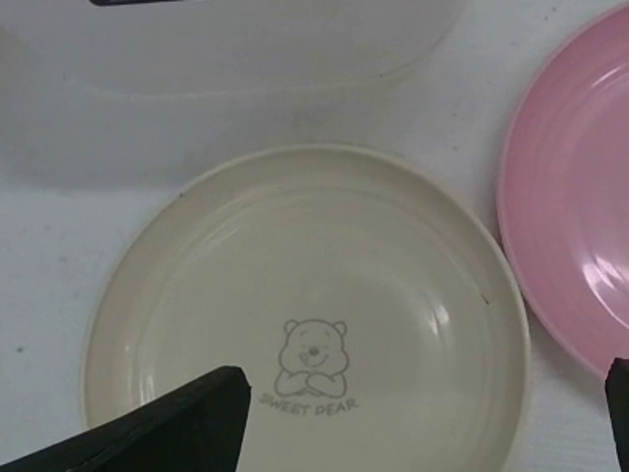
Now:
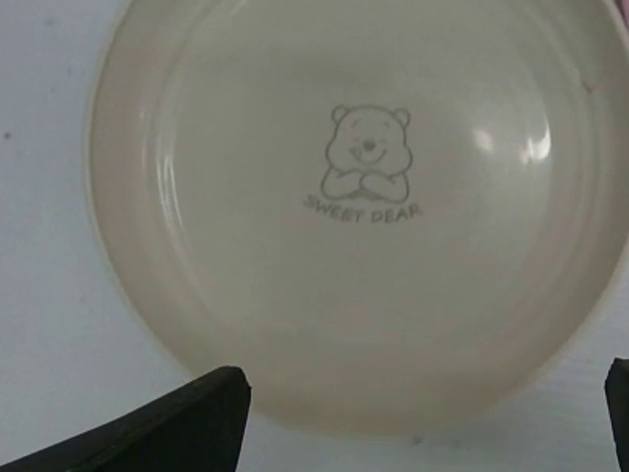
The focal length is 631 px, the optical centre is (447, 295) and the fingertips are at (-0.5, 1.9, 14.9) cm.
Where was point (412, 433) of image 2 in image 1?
out of view
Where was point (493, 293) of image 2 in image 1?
[418, 470]
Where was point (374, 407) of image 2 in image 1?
out of view
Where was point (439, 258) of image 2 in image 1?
[372, 443]
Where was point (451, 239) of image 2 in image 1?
[382, 426]
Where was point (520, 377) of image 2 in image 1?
out of view
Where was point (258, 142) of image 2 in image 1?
[223, 350]
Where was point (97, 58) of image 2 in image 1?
[98, 289]
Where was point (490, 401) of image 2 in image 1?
out of view
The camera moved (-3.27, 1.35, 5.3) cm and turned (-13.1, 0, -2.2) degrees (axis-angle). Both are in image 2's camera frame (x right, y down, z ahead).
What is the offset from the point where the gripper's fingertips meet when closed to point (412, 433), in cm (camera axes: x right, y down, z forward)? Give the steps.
Match in image 1: out of view, so can't triangulate
Depth by eye: about 22.3 cm
Right of the camera = (x - centre x) * depth / focal length = (412 - 447) * 22.3 / 631 = -1.2 cm
Down from the camera = (y - centre y) * depth / focal length = (433 - 295) * 22.3 / 631 = 4.9 cm
From the fingertips = (right, down, depth) - fingertips = (-1.2, 4.9, 22.3) - (-0.5, 1.9, 14.9) = (-0.7, 3.0, 7.4) cm
Between the fingers? no
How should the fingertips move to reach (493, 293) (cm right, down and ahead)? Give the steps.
Match in image 1: (418, 470)
Lens distortion: small
Corrected for the turn = (418, 470) rotated by (13.1, 0, 2.2) degrees = (415, 320)
Shift in x = 415 - 493 = -78 px
Pixels from centre = 415 - 447 = -32 px
Depth = (focal length * move right - pixels from centre * move ahead) / shift = (631 * (-3.27) - (-32) * 5.3) / (-78) = (-2063.37 - (-169.6)) / (-78) = -1893.77 / (-78) = 24.3 cm
Right of the camera = (x - centre x) * depth / focal length = (493 - 447) * 24.3 / 631 = 1.8 cm
Down from the camera = (y - centre y) * depth / focal length = (293 - 295) * 24.3 / 631 = -0.1 cm
From the fingertips = (right, down, depth) - fingertips = (1.8, -0.1, 24.3) - (-0.5, 1.9, 14.9) = (2.3, -2.0, 9.4) cm
Between the fingers? no
